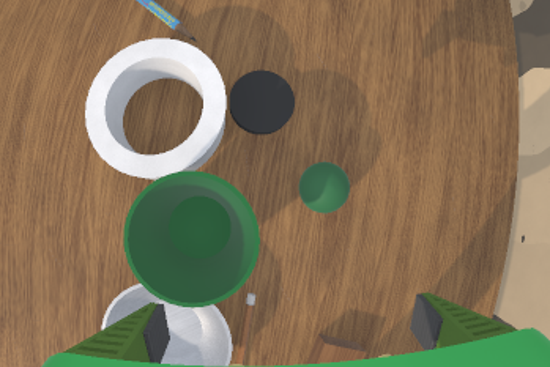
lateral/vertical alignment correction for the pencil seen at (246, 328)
Aligning the claw with the pencil seen at (246, 328) in the gripper's frame takes 1.0 inches left and 4.1 inches down.
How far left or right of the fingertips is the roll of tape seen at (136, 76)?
Compared with the fingertips, the roll of tape sits off to the side by 4.5 inches left.
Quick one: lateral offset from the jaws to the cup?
Relative to the jaws, the side-to-side position of the cup is 2.8 inches left.
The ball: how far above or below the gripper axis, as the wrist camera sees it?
The gripper's vertical error to the ball, expressed in its own frame, is 0.9 inches up.
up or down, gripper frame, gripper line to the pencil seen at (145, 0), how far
According to the wrist camera, the pencil seen at (145, 0) sits relative to the claw's center line at 7.7 inches up.
